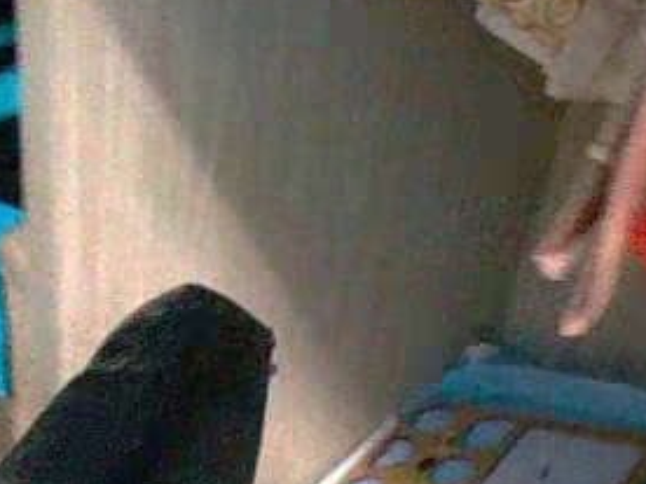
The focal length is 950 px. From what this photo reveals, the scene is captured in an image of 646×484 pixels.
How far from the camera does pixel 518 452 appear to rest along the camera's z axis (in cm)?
57.9

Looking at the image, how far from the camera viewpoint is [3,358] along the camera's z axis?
449 mm

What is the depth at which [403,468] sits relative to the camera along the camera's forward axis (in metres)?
0.61

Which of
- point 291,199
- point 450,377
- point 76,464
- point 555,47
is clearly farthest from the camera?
point 450,377

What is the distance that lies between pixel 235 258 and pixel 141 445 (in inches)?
16.18

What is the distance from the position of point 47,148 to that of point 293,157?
0.390 feet

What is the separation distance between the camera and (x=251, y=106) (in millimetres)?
444

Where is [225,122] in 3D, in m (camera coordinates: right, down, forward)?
(-0.042, -0.053, 0.441)

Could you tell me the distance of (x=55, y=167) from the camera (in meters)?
0.40

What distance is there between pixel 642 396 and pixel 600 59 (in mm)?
267

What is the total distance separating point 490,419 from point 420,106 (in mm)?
226

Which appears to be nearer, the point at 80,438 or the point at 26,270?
the point at 80,438

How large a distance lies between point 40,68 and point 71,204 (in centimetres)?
5.9

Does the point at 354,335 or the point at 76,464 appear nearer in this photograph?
the point at 76,464

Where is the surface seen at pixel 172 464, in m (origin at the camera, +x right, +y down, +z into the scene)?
(-0.011, 0.017, 0.072)

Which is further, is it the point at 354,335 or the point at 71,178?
the point at 354,335

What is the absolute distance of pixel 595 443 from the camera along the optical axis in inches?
22.06

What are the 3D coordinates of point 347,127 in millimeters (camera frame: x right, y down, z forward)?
(14, -57, 484)

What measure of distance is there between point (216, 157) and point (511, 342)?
30.8cm

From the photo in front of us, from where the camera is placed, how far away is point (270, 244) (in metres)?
0.49

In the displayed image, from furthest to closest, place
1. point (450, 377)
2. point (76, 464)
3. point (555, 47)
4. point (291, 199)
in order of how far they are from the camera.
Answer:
point (450, 377) > point (291, 199) > point (555, 47) > point (76, 464)

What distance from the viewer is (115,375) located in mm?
80

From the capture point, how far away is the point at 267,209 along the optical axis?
1.568ft
